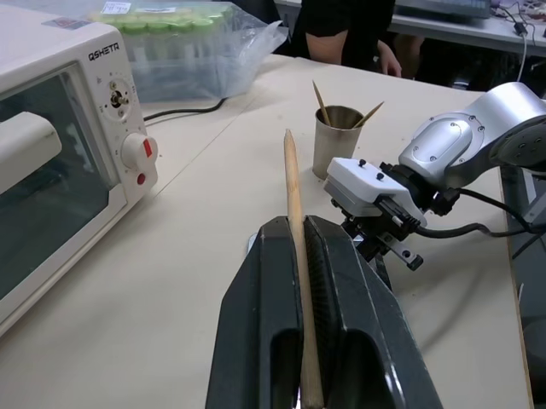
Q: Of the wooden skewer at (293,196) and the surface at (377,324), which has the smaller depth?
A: The surface at (377,324)
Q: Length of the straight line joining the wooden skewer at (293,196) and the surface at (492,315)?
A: Roughly 0.288m
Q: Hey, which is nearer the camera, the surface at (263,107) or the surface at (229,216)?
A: The surface at (229,216)
